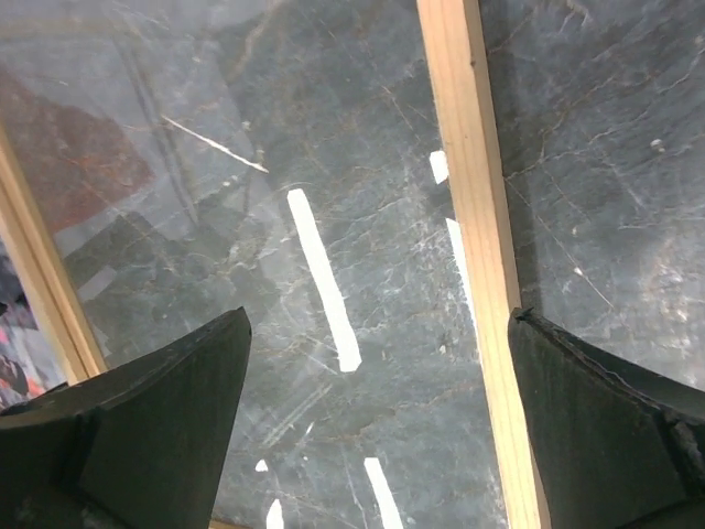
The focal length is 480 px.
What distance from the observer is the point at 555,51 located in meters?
0.16

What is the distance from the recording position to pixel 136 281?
317 millimetres

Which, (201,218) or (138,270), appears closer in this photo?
(201,218)

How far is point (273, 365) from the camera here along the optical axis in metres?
0.28

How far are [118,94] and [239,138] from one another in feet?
0.27

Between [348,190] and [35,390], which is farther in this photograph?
[35,390]

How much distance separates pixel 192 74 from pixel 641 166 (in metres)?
0.20

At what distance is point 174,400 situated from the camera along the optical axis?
9.8cm

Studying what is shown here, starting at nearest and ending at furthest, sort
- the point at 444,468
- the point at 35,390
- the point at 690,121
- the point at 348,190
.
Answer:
1. the point at 690,121
2. the point at 348,190
3. the point at 444,468
4. the point at 35,390

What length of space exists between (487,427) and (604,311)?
8.3 cm

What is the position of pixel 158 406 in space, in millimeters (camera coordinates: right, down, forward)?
(-36, 27, 91)

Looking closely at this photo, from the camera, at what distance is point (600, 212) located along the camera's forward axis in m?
0.17

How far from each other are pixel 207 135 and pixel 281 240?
6.5cm

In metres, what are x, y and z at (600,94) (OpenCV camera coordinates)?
(0.085, -0.059, 0.158)

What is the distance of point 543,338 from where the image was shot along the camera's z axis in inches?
4.55

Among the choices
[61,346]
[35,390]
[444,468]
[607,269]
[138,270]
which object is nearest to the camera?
[607,269]

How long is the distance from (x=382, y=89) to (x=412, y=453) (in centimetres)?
18.7

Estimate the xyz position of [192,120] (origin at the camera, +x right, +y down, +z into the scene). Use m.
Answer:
(-0.081, -0.073, 0.247)

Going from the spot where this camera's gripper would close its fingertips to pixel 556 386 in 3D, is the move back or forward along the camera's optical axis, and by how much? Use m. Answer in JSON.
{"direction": "back", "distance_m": 0.043}

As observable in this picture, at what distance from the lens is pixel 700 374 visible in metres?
0.17

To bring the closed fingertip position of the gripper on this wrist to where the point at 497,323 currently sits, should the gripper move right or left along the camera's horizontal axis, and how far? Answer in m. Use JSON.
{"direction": "right", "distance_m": 0.053}

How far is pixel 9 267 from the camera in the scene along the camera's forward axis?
0.38m

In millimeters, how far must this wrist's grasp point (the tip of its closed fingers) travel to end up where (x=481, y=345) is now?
77

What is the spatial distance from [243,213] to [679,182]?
0.637 feet

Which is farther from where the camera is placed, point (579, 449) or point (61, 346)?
point (61, 346)

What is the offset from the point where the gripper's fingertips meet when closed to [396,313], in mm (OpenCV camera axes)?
(13, 6, 80)

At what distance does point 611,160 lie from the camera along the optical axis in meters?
0.16
